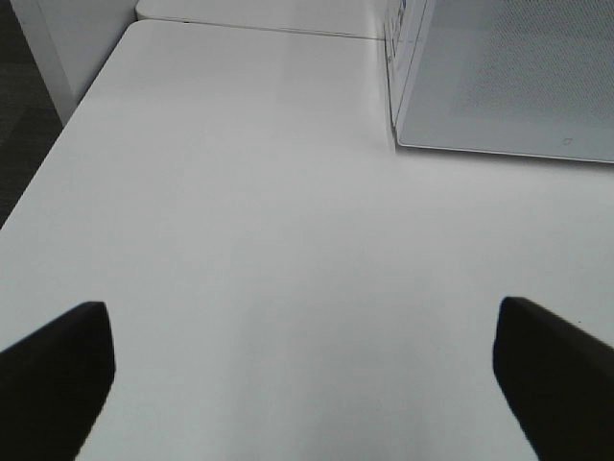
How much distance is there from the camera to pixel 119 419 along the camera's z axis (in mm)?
327

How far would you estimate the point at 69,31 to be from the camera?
1.870ft

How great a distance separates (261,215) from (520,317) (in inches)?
14.07

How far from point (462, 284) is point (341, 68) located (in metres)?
0.349

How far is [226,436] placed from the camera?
1.055 ft

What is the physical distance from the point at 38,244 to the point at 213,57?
342 mm

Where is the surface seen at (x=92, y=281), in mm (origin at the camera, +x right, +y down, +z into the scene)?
(-178, 61, 400)

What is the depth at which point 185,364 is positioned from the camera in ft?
1.162

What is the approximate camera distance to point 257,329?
37.5 centimetres

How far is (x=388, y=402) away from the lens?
1.118ft

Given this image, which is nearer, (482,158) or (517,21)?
(517,21)

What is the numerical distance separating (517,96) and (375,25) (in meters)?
0.330

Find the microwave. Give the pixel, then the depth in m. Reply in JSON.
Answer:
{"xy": [509, 78], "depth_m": 0.443}

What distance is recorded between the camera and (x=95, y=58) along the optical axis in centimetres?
63.6

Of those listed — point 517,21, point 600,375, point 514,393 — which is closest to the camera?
point 600,375

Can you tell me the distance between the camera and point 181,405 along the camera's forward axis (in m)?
0.334

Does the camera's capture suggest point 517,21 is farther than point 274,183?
No

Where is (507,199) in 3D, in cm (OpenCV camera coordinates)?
(20.4, -1.0, 47.9)
